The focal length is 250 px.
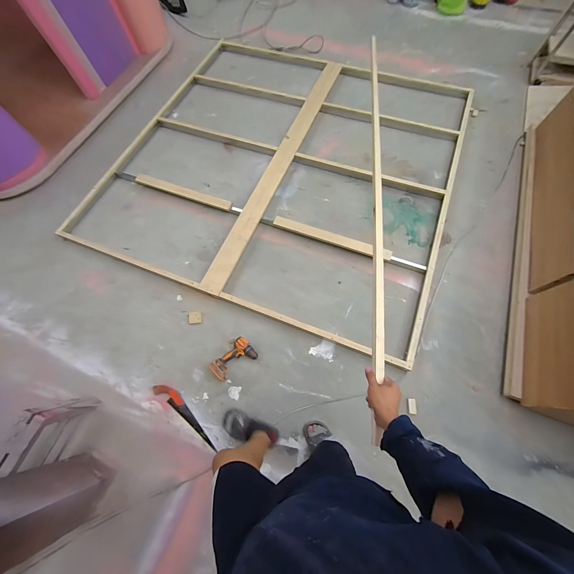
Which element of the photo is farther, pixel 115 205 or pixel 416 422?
pixel 115 205

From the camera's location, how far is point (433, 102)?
6.064 feet

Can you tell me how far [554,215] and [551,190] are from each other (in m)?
0.16

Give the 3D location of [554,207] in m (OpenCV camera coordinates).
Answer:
(1.387, -0.413, 1.310)

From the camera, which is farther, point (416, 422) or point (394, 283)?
point (394, 283)

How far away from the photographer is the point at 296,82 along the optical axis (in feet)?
6.54

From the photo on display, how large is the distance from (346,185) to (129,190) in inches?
58.80

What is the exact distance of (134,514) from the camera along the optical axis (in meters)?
1.08

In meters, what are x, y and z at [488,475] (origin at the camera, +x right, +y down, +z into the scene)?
(0.858, 0.801, 1.076)

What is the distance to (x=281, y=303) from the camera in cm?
151.6

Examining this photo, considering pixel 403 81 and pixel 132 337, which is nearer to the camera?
pixel 132 337

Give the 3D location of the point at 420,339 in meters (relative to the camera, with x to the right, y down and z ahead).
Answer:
(0.705, 0.279, 1.335)

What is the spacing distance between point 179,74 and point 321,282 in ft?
6.75

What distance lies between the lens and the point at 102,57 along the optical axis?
1823 millimetres

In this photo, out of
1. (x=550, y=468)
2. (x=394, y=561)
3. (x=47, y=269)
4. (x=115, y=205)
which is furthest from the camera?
(x=115, y=205)

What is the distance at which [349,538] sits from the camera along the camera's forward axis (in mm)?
269

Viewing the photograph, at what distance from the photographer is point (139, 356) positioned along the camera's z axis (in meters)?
1.39

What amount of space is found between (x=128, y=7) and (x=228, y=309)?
2.32 m

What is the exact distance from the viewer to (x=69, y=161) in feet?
6.48

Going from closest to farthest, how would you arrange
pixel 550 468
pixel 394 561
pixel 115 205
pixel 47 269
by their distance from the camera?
pixel 394 561, pixel 550 468, pixel 47 269, pixel 115 205

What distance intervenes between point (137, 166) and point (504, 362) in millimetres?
2520

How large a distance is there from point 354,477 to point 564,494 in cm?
123.4

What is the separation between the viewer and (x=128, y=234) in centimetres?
167.7
